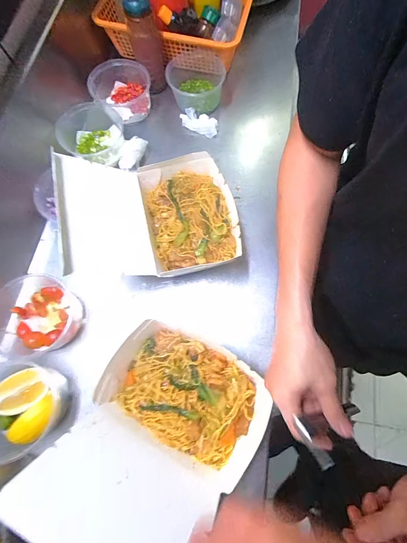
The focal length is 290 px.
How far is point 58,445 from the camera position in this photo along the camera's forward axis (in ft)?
1.083

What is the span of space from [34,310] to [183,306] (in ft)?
0.778

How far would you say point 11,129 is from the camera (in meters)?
0.511

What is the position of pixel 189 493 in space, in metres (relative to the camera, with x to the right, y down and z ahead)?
(-0.013, 0.253, 0.363)

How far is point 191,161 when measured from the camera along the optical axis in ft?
1.606

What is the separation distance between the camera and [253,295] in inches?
19.43

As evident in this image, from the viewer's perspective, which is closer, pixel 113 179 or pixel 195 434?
pixel 195 434

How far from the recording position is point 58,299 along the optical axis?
19.72 inches

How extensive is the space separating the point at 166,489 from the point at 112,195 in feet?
1.334

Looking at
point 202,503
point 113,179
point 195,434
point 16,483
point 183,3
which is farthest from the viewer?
point 183,3

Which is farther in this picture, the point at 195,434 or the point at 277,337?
the point at 195,434

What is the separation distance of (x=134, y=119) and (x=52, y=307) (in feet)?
1.293

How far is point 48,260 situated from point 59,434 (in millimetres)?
257

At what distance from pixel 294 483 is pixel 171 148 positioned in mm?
711

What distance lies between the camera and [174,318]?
1.765ft

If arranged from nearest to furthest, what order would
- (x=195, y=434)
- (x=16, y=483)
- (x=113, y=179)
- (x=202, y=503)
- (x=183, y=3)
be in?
(x=16, y=483) < (x=202, y=503) < (x=195, y=434) < (x=113, y=179) < (x=183, y=3)

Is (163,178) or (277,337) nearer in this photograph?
(277,337)

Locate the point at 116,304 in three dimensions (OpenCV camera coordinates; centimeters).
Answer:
(-14.6, 5.3, 51.9)

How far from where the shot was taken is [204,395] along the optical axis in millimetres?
417

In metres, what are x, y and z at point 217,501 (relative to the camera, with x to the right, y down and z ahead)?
(0.018, 0.260, 0.359)

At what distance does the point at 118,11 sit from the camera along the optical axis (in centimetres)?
57.2

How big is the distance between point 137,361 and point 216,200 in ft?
0.908

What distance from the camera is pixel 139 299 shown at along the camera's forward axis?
53.1cm
